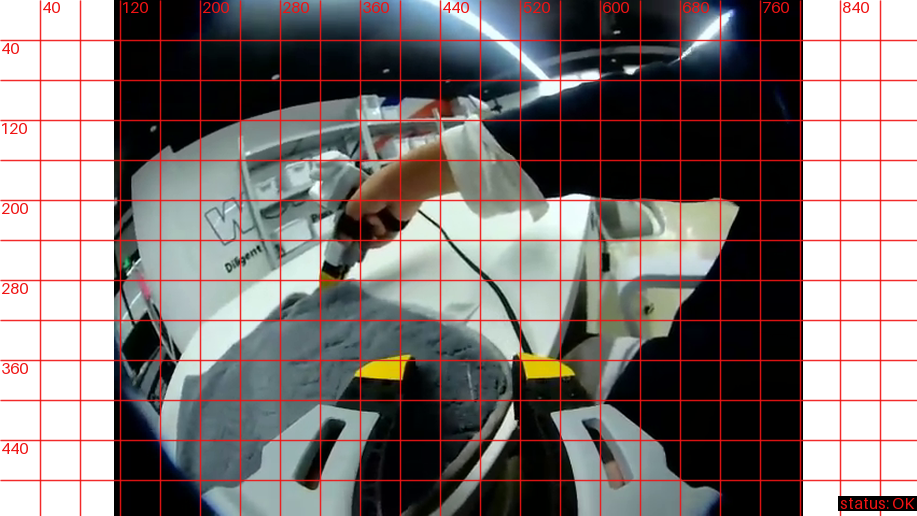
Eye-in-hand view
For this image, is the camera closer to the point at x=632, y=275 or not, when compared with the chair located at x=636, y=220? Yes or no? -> Yes
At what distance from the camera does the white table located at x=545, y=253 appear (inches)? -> ~9.5 inches
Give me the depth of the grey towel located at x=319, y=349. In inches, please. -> ~6.6 inches
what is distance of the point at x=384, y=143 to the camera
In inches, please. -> ~122.4 inches
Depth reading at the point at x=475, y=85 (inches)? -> ~154.1 inches
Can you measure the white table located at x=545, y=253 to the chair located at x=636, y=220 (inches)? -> ~34.4 inches
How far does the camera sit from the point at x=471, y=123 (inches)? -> ~7.9 inches
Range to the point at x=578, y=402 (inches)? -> ~2.5 inches
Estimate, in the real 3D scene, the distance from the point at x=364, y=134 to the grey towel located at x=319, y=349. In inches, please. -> ~109.8 inches
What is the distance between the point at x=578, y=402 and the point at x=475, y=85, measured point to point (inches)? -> ~211.9 inches
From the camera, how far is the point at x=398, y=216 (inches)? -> ~10.3 inches
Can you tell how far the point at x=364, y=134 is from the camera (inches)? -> ~88.7 inches
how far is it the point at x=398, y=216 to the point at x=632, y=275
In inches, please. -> ~13.0 inches
